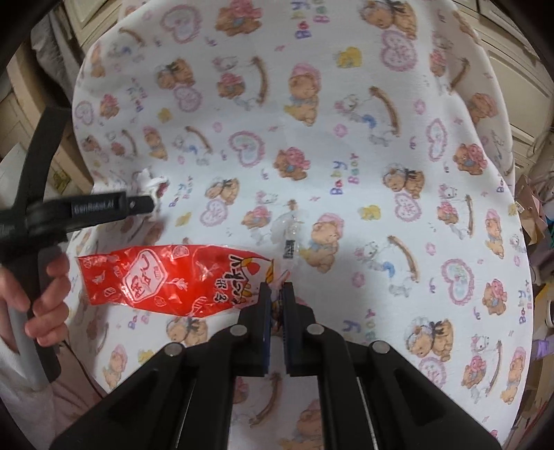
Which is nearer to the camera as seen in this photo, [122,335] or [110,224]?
[122,335]

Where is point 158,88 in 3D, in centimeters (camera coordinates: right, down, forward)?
(-10.5, -13.0, 13.4)

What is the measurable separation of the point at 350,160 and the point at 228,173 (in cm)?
11.5

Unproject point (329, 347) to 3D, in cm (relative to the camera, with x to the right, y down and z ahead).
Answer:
(1.9, 4.0, 6.6)

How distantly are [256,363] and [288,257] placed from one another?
9.2 centimetres

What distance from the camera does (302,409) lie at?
9.2cm

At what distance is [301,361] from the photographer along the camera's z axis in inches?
2.53

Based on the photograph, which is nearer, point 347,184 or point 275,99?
point 275,99

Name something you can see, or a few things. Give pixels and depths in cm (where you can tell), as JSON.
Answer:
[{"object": "small clear plastic wrapper", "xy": [289, 230]}, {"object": "teddy-bear patterned cloth", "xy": [346, 138], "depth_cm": 14.3}, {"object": "red snack wrapper", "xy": [163, 277], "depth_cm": 12.3}]

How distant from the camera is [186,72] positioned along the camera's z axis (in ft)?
0.40

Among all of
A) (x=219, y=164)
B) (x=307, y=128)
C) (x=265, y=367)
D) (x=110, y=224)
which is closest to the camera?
(x=265, y=367)

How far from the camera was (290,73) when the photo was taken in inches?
4.63

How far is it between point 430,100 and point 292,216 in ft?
0.47

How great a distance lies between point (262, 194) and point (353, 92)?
114mm

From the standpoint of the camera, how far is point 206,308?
12.7 centimetres

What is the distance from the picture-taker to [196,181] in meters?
0.21

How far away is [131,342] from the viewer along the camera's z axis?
0.432 ft

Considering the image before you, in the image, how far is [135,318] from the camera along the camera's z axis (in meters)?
0.14
